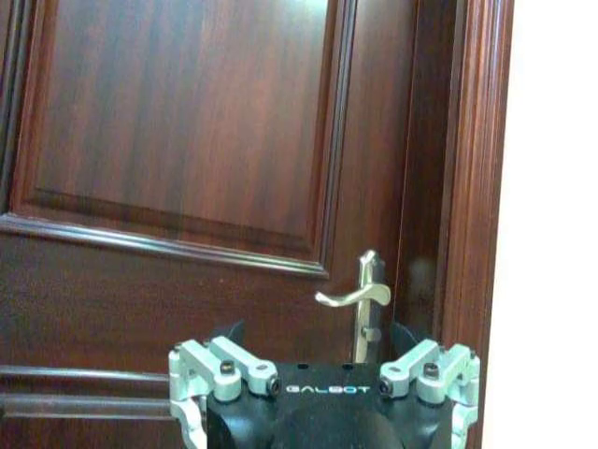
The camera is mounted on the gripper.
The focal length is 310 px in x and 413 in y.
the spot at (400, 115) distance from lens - 496 millimeters
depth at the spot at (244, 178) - 430 millimeters
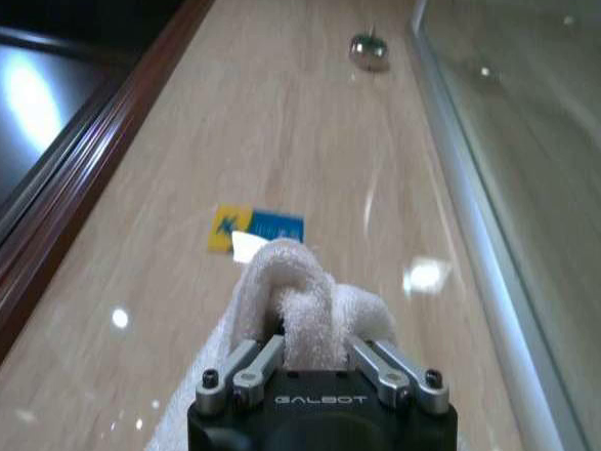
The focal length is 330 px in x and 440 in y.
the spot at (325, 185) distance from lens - 490 millimeters
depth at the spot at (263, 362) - 140 millimeters
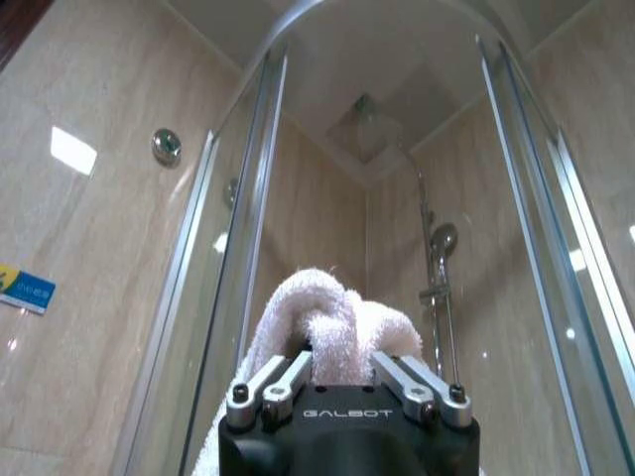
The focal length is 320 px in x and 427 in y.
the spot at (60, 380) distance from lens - 720 millimeters
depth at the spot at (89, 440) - 719 millimeters
